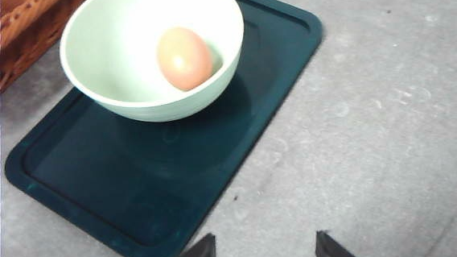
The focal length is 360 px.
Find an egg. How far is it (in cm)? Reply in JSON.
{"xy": [185, 61], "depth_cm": 27.8}
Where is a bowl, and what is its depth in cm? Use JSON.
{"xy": [111, 35], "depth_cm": 29.9}
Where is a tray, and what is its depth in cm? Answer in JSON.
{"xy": [138, 184], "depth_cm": 27.6}
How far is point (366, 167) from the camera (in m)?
0.283
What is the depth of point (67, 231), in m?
0.264
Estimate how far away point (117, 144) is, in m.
0.293
